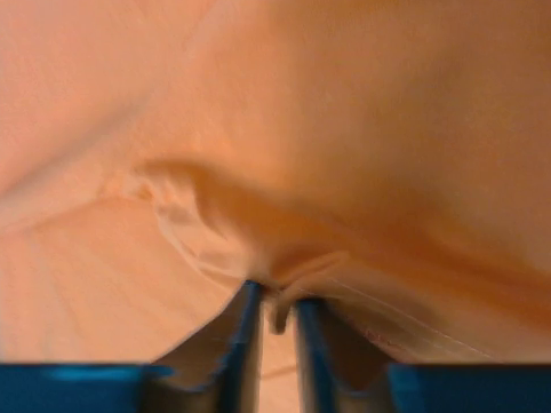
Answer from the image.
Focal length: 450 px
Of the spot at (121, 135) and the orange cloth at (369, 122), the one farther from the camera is the spot at (121, 135).
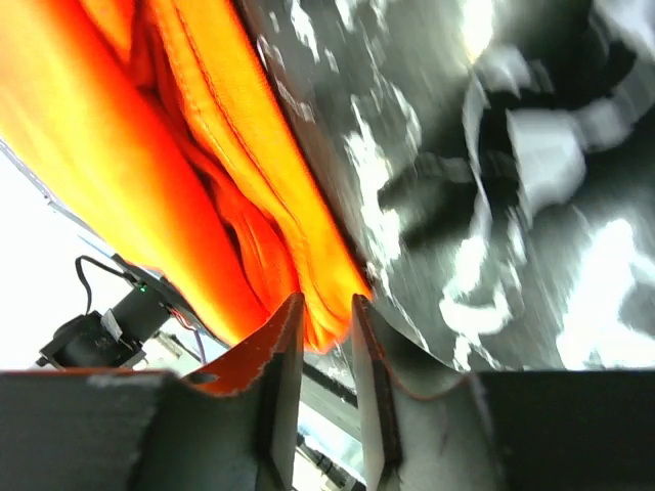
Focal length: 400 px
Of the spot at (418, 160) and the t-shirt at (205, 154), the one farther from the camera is the t-shirt at (205, 154).
